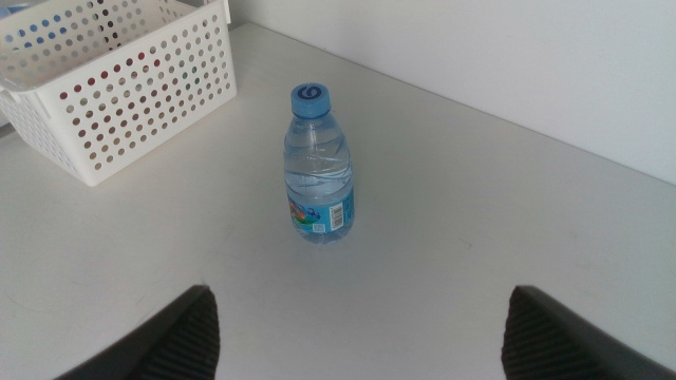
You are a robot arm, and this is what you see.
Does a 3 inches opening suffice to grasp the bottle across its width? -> yes
